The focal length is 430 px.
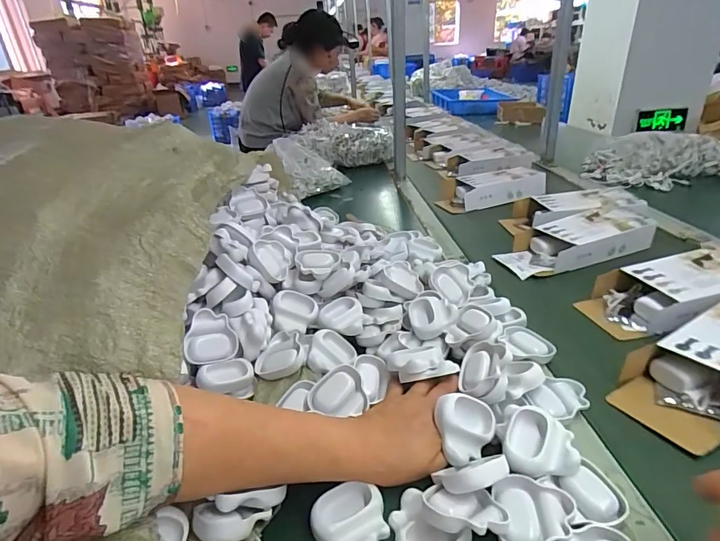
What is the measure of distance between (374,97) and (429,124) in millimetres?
1012

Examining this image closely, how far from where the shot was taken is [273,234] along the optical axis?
2.068ft

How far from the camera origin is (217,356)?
19.73 inches

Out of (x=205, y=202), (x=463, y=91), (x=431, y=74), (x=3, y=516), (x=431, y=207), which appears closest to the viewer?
(x=3, y=516)

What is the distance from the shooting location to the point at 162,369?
40.5cm

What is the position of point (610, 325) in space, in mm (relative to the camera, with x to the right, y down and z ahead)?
(331, 72, 574)

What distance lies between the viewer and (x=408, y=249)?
0.75 m

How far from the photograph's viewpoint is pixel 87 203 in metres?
0.48

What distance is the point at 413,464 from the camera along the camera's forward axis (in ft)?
1.28

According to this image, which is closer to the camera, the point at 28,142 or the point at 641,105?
the point at 28,142

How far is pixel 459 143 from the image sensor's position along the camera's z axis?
137.9 cm

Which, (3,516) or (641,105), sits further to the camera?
(641,105)

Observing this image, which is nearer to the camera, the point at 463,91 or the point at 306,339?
the point at 306,339

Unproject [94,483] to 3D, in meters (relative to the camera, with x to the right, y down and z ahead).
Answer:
(-0.172, 0.138, 0.280)

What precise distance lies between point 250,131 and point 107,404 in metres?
1.73

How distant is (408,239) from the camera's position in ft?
2.54

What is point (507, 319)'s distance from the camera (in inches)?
22.97

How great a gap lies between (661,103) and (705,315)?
2282 millimetres

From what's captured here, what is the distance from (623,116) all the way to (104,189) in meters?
2.58

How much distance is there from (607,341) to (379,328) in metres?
0.29

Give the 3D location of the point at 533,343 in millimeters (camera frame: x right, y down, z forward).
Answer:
(213, 90, 535)

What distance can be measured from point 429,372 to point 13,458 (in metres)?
0.34

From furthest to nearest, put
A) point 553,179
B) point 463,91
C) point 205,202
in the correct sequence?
point 463,91 → point 553,179 → point 205,202
